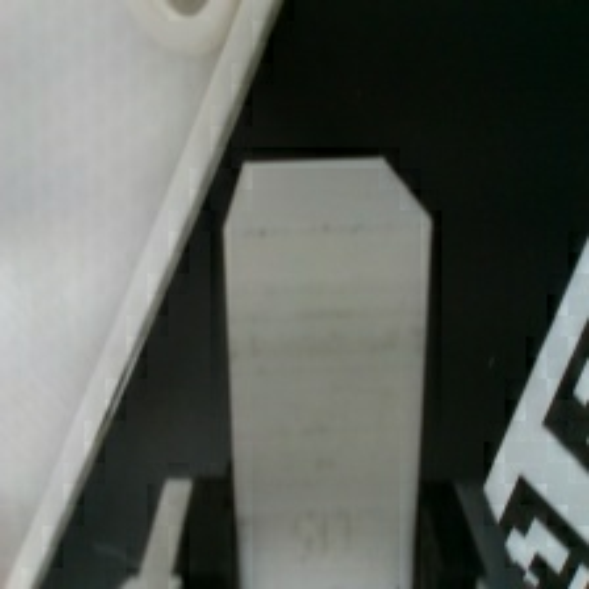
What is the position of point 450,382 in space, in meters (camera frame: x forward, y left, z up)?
(0.159, -0.058, -0.020)

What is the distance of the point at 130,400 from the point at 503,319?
141 millimetres

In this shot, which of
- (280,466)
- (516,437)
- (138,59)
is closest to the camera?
(280,466)

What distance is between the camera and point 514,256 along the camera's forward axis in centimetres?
15.2

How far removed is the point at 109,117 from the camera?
14.1 cm

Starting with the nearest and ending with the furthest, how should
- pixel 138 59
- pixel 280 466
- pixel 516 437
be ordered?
pixel 280 466, pixel 138 59, pixel 516 437

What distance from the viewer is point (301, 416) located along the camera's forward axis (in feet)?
0.25

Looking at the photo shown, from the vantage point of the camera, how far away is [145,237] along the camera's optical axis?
0.487 feet

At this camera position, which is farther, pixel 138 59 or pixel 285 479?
pixel 138 59

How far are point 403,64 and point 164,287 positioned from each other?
0.310 ft

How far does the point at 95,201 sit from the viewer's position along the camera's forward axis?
0.14m

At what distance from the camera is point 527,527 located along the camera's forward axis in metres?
0.17

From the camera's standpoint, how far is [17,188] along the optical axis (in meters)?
0.14

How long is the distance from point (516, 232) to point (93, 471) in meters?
0.17

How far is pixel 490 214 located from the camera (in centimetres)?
14.9

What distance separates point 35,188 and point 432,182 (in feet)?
0.45

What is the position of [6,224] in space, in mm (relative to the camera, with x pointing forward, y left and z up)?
(146, 102, 13)

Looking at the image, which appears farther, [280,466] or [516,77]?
[516,77]

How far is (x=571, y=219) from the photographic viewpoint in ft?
0.49

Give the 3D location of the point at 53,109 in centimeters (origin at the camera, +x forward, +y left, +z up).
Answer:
(14.0, 8.2, 3.4)

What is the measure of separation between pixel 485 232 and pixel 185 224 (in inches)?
4.19

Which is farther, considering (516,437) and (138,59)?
(516,437)
